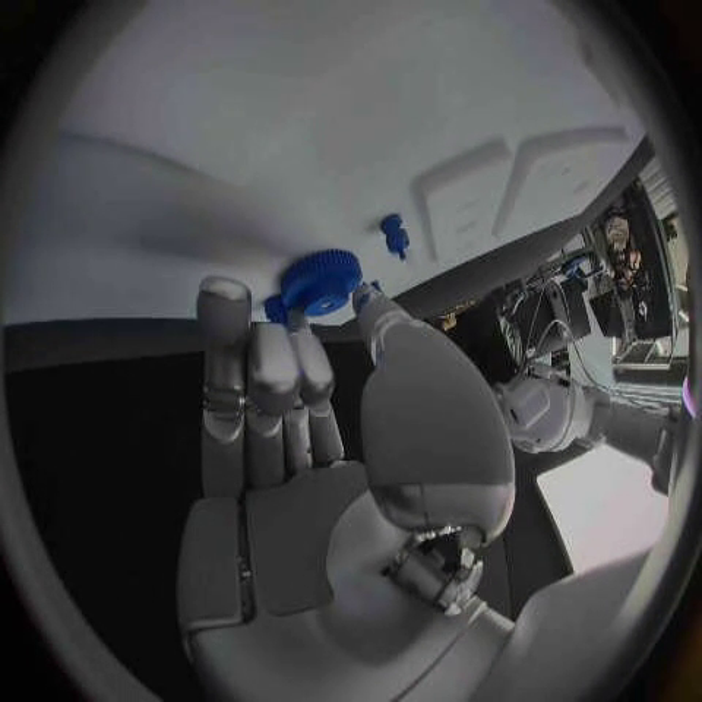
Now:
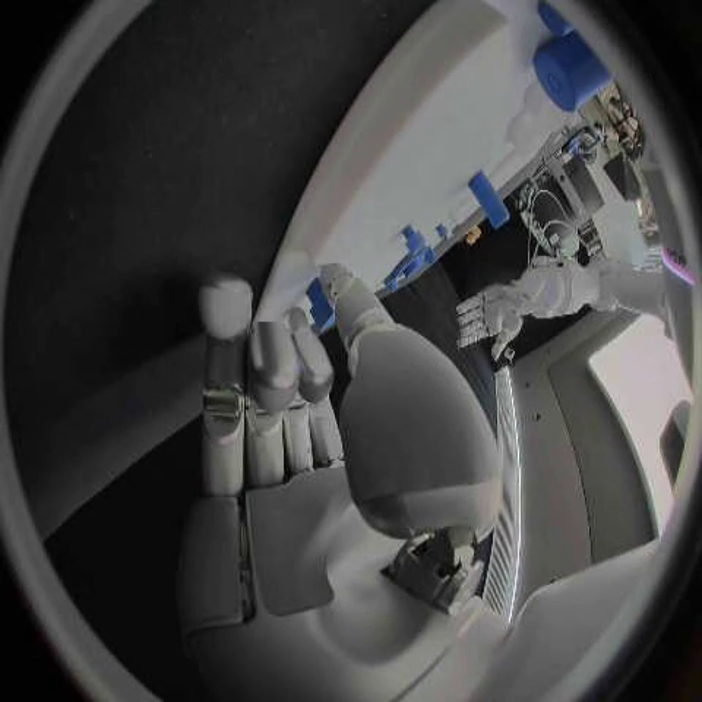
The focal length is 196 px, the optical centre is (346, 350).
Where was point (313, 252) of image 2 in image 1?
moved
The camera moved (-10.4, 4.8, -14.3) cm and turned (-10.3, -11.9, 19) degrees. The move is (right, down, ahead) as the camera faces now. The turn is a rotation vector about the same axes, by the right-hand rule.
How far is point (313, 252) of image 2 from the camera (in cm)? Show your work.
Same point in image 1: it moved, so can't triangulate
Depth ≈ 8.0 cm
